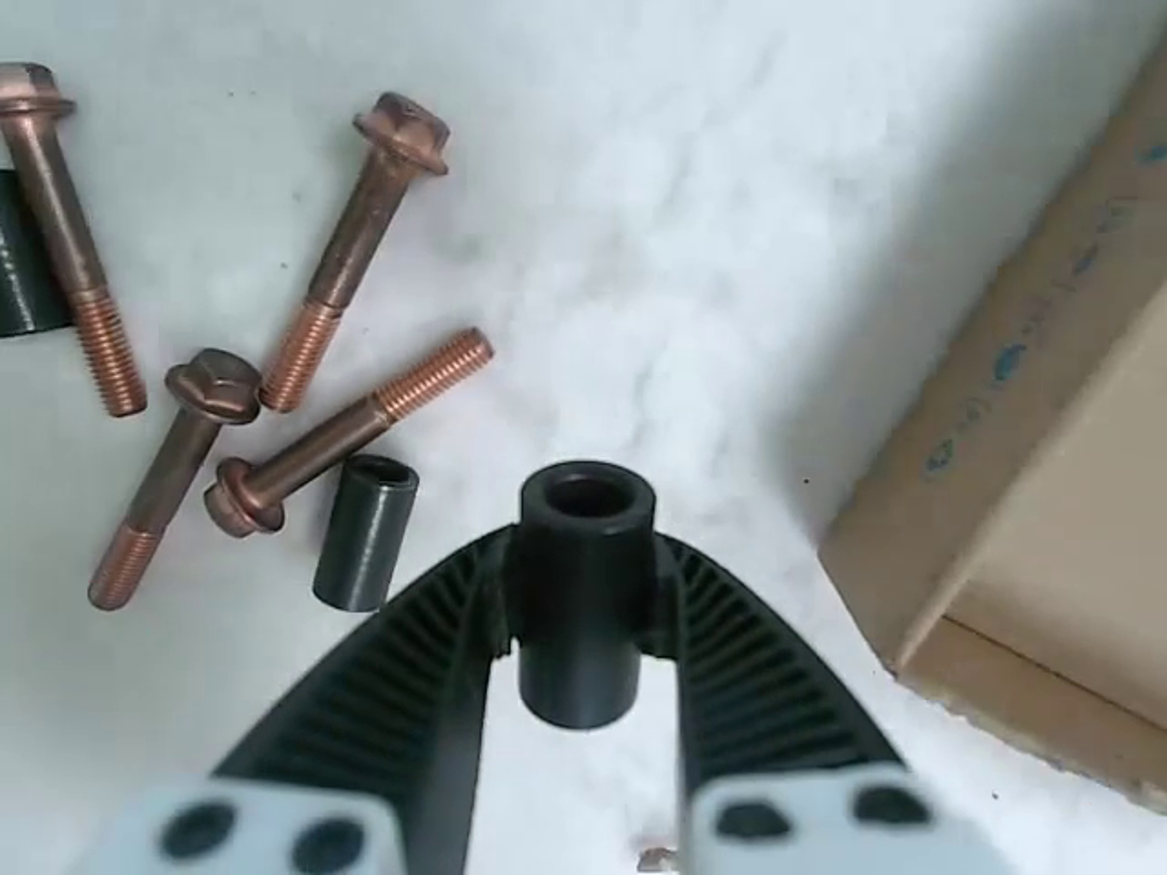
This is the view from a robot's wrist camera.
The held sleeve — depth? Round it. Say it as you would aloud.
Twelve centimetres
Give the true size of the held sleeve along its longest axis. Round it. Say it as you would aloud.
Four centimetres
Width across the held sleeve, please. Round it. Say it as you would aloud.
Two centimetres
